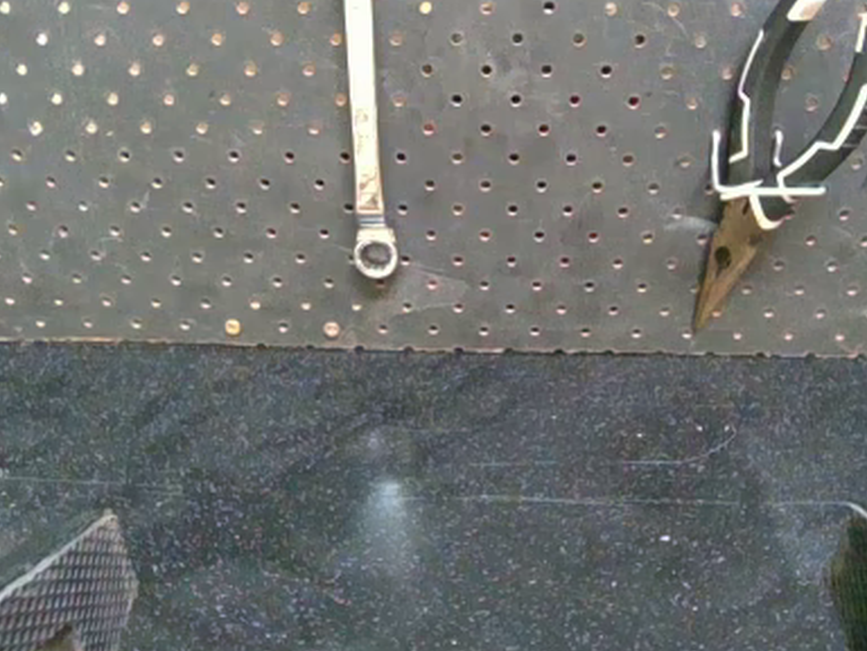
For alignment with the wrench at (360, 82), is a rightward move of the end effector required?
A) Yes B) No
B)

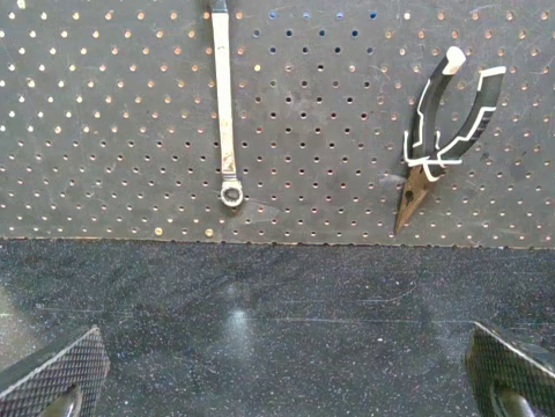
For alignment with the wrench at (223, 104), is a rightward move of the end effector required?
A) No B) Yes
A)

